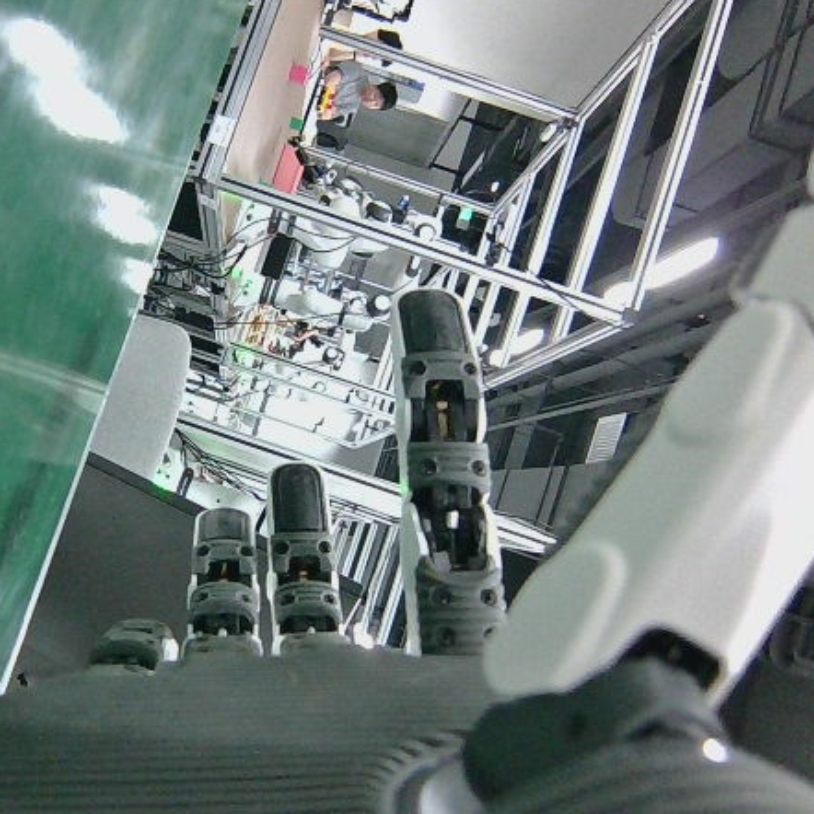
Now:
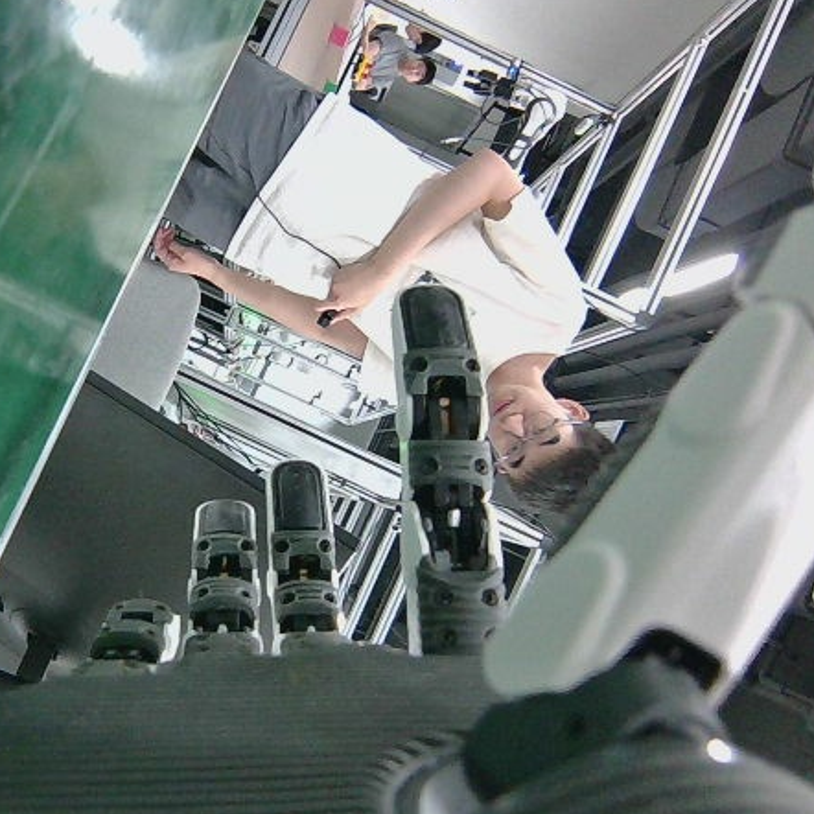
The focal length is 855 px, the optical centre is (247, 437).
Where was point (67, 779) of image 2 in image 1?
on the gripper
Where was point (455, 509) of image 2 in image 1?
moved
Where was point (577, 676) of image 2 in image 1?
on the gripper
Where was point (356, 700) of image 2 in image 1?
on the gripper
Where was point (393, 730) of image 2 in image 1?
on the gripper
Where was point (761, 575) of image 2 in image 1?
on the gripper
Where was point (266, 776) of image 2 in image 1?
on the gripper
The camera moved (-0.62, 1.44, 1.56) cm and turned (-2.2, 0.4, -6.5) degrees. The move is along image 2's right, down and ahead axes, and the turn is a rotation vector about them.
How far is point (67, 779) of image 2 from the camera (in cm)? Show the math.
In image 1: it moves with the camera, so can't triangulate
Depth by eye ≈ 7.3 cm
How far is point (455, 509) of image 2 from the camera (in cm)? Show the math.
In image 1: it moved, so can't triangulate
Depth by eye ≈ 17.9 cm
